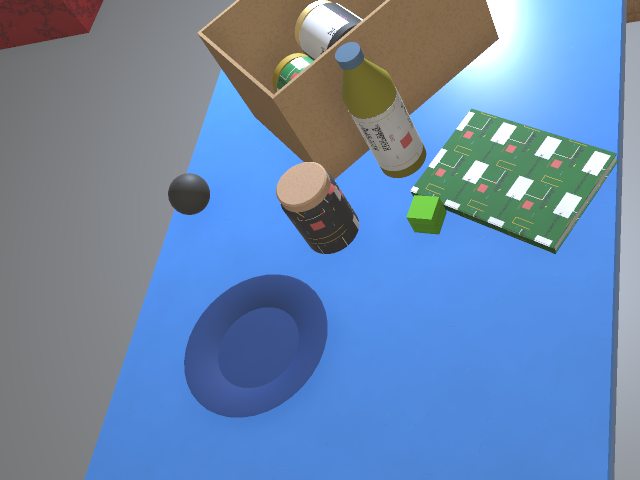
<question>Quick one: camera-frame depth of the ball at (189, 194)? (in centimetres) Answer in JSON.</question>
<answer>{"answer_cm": 119.0}</answer>
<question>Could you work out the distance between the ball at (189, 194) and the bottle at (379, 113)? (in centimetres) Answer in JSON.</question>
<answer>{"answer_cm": 30.2}</answer>
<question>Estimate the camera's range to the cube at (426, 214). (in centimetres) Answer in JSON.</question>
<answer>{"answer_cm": 103.4}</answer>
